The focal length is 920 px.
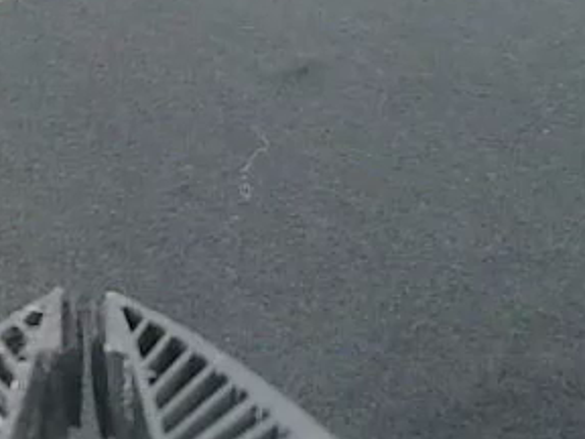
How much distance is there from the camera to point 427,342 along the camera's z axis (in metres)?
0.27

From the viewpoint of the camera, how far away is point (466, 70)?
14.14 inches

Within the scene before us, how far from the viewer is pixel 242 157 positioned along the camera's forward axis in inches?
12.92

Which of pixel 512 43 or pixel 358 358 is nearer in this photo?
pixel 358 358

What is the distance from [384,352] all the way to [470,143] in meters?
0.10

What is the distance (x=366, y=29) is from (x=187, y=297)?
15.5cm

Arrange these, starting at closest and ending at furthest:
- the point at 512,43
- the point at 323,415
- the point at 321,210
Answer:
the point at 323,415 < the point at 321,210 < the point at 512,43

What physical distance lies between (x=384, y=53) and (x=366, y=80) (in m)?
0.02

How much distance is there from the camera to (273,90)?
1.164 feet

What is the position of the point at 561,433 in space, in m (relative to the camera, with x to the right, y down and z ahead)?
(0.067, 0.054, 0.247)

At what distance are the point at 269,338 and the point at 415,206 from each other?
0.07 meters

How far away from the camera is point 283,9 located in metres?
0.40

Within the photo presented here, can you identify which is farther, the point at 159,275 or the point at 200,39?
the point at 200,39

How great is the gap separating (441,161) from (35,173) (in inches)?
5.64

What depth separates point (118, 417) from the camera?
0.417 ft

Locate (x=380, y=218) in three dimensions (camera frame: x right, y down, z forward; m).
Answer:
(0.028, 0.000, 0.304)

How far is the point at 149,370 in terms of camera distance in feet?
0.40

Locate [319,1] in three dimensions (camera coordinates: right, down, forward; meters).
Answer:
(0.012, -0.094, 0.399)

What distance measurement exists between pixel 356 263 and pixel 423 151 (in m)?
0.06

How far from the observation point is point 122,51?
37.9 centimetres

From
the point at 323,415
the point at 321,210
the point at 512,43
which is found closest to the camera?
the point at 323,415

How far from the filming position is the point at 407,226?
301 millimetres

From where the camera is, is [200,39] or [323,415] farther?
[200,39]
